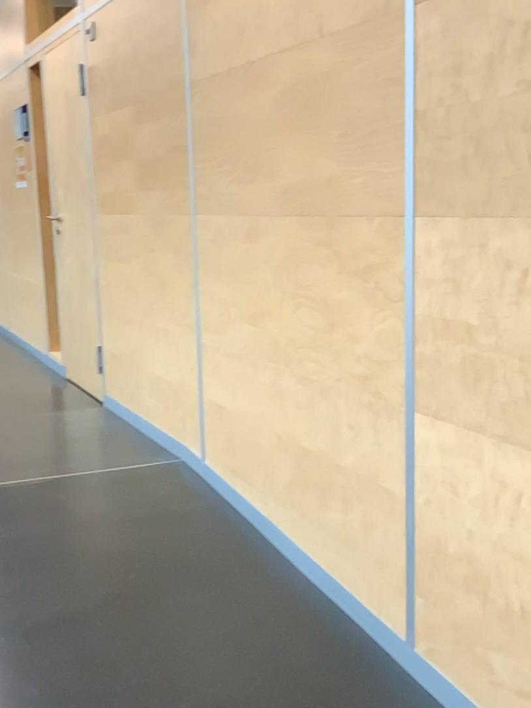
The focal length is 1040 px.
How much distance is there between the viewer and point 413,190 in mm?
2593

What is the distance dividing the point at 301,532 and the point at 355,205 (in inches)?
43.1

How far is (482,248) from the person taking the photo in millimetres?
2368

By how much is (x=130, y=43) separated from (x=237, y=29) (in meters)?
1.23

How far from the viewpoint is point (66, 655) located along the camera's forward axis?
9.38 ft

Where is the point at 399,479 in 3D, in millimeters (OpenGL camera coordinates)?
(346, -325, -2720)

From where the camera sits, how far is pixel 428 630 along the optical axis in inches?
108

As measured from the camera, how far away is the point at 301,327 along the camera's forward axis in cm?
325

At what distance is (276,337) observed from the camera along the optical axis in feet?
11.2

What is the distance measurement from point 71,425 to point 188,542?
4.68 ft

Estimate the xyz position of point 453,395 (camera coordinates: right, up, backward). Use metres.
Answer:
(0.45, -0.10, -2.53)

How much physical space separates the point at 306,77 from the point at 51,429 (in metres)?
2.43

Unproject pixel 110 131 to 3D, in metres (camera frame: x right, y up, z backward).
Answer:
(-0.73, 1.05, -4.89)

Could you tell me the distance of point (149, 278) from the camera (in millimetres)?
4577

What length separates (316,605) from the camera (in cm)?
319

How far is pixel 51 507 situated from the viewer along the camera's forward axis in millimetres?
3959
